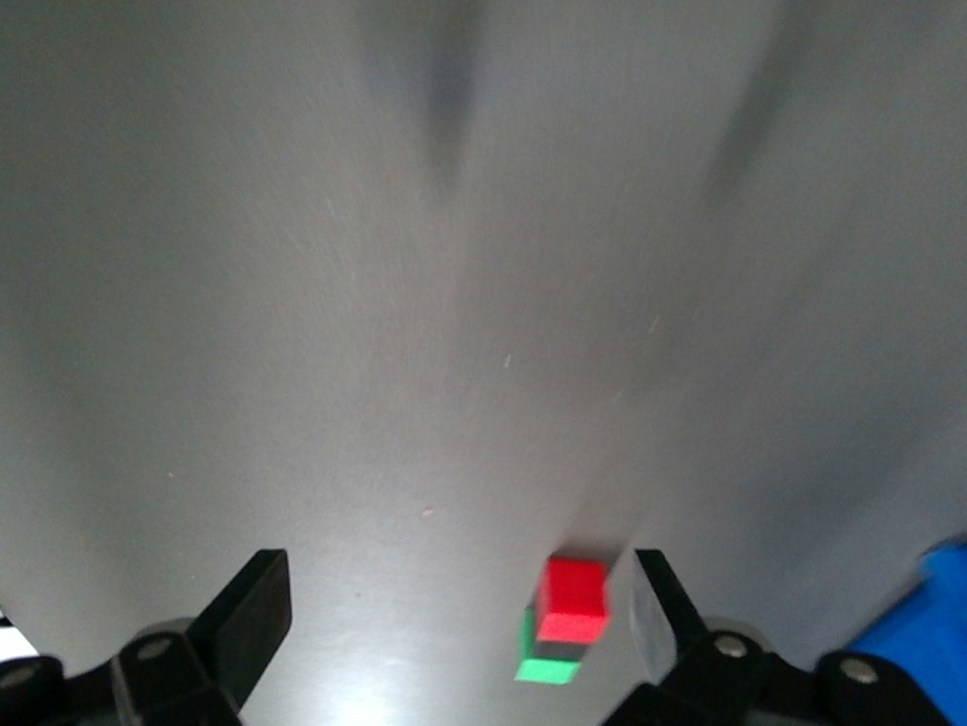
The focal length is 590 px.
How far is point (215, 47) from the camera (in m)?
0.178
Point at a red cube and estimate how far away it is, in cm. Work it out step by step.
Pixel: (571, 601)
Edges: (569, 641), (576, 560)
Size in pixels = sqrt((576 - 569)^2 + (641 - 560)^2) = 81 px
Actual size ≈ 4.7 cm
Depth = focal length * actual size / size in pixels = 590 * 4.7 / 81 = 34.2 cm
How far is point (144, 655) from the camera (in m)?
0.104
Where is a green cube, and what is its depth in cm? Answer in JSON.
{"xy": [535, 669], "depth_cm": 38.6}
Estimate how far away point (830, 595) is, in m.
0.378
